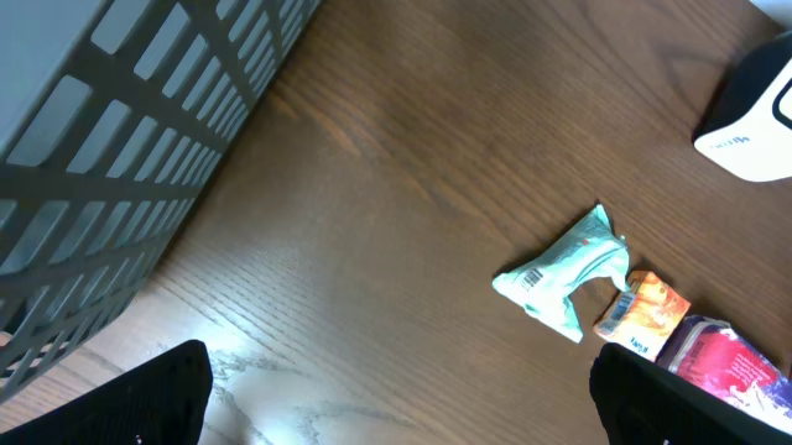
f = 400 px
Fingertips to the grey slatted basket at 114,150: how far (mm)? 131 mm away.
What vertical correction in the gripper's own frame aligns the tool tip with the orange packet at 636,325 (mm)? It's 168 mm down.
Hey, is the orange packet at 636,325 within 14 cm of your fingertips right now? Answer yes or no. no
